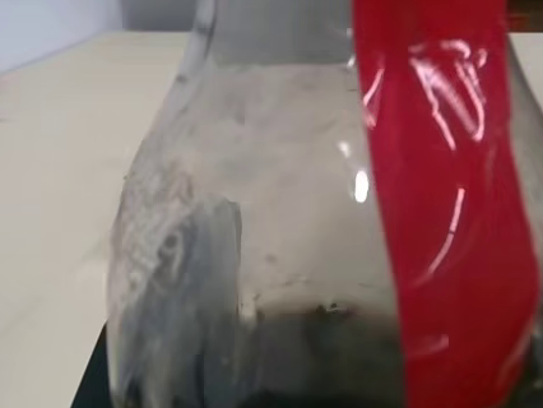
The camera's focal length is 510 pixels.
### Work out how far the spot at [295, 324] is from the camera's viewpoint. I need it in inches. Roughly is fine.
3 inches

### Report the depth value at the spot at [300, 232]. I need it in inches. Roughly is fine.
3 inches

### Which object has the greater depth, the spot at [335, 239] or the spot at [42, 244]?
the spot at [42, 244]

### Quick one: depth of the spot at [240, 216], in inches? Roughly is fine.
3 inches

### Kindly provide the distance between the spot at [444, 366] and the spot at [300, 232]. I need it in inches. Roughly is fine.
1 inch

